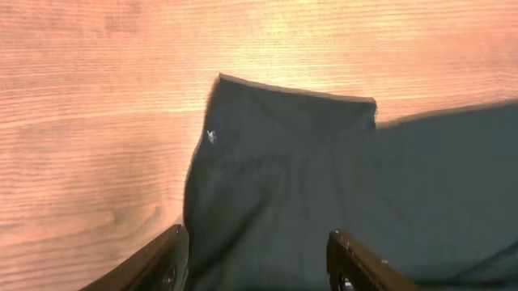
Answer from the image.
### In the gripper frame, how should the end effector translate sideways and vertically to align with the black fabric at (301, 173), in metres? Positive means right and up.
(0.045, -0.078)

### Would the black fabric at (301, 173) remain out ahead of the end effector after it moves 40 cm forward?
no

